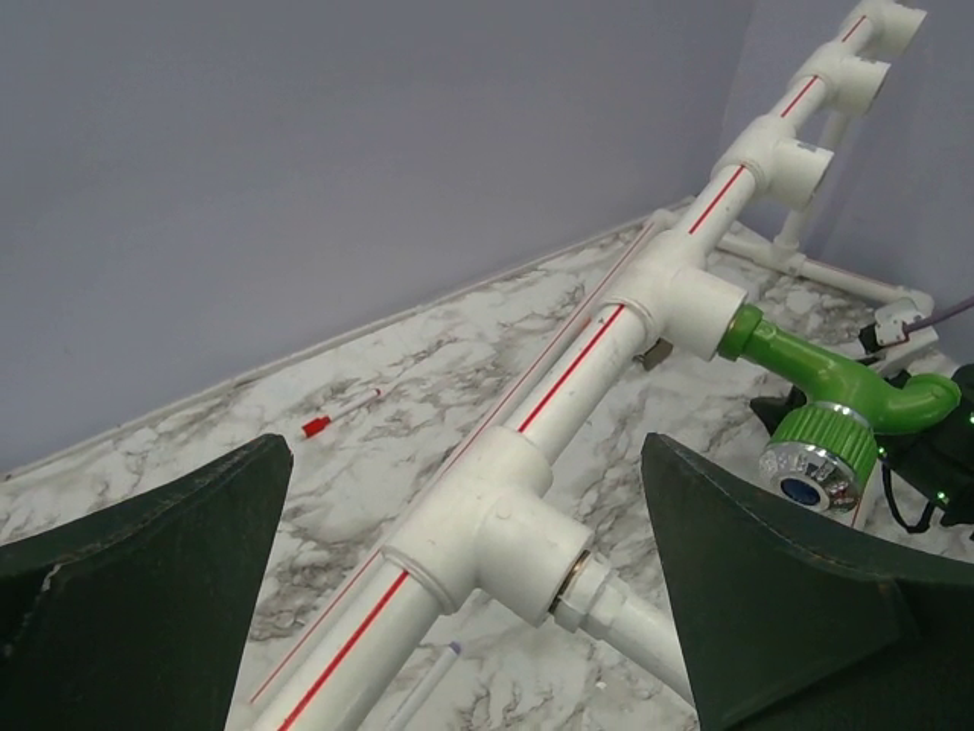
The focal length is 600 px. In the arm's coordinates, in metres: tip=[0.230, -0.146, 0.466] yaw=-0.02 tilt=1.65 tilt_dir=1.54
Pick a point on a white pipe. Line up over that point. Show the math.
White pipe: pixel (332, 692)
Going straight down, the gripper lands at: (477, 566)
Gap right in the picture ~ -0.041 m
Gap up in the picture ~ -0.038 m
Picture right, in the arm's axes = (cos(yaw), sin(yaw)) = (cos(-0.02), sin(-0.02)) = (1.000, -0.020)
Picture up, in the arm's axes = (-sin(yaw), cos(yaw)) = (0.020, 1.000)
Move = gap right * picture right + gap up * picture up = -0.041 * (1.000, -0.020) + (-0.038) * (0.020, 1.000) = (-0.042, -0.037) m
Goal = tip + move = (0.230, -0.146) + (-0.042, -0.037) = (0.188, -0.183) m
Length of the move = sqrt((-0.042)**2 + (-0.037)**2) = 0.056 m
Lined up before the move (within 0.02 m)? 0.056 >= 0.02, so no
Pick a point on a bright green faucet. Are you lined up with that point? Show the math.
Bright green faucet: pixel (824, 445)
Going straight down, the gripper lands at: (477, 566)
Gap right in the picture ~ 0.132 m
Gap up in the picture ~ 0.048 m
Picture right, in the arm's axes = (cos(yaw), sin(yaw)) = (cos(-0.02), sin(-0.02)) = (1.000, -0.020)
Picture up, in the arm's axes = (-sin(yaw), cos(yaw)) = (0.020, 1.000)
Move = gap right * picture right + gap up * picture up = 0.132 * (1.000, -0.020) + 0.048 * (0.020, 1.000) = (0.133, 0.045) m
Goal = tip + move = (0.230, -0.146) + (0.133, 0.045) = (0.363, -0.101) m
Length of the move = sqrt(0.133**2 + 0.045**2) = 0.140 m
Lined up (within 0.02 m)? 0.140 >= 0.02, so no
